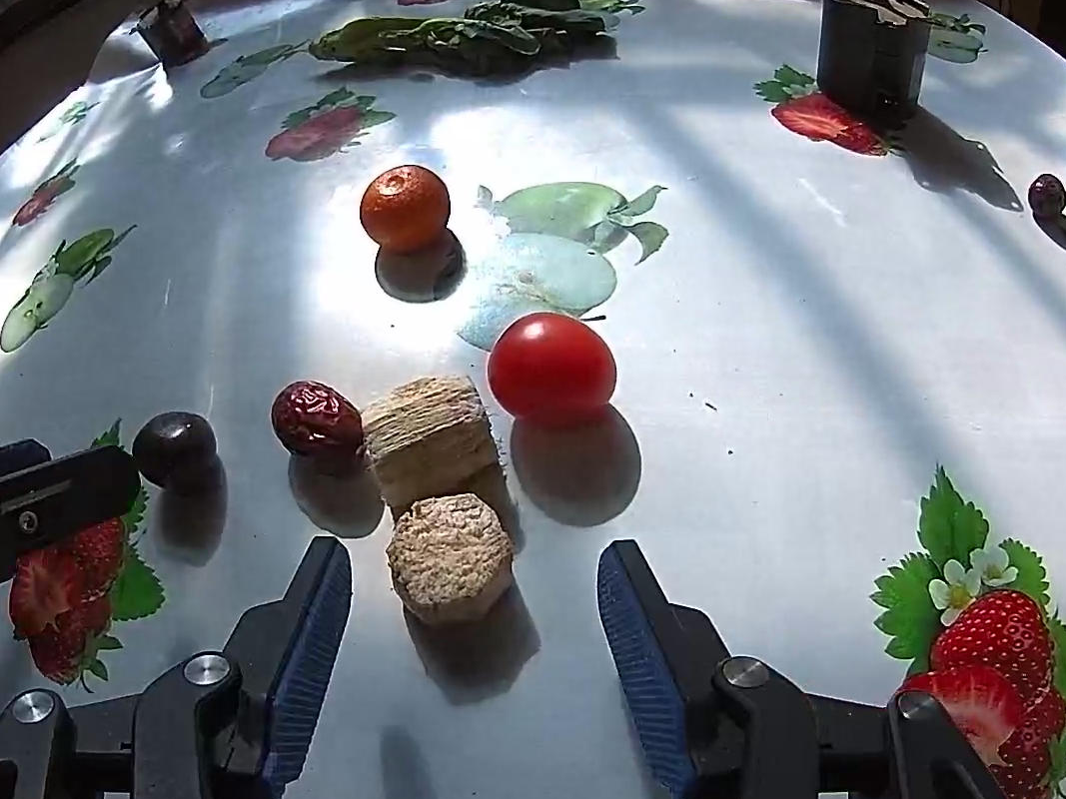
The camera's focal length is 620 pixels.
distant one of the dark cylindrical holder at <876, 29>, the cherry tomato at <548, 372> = dark cylindrical holder
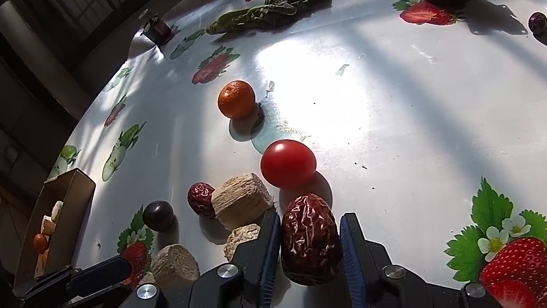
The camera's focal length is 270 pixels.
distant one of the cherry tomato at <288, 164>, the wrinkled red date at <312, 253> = cherry tomato
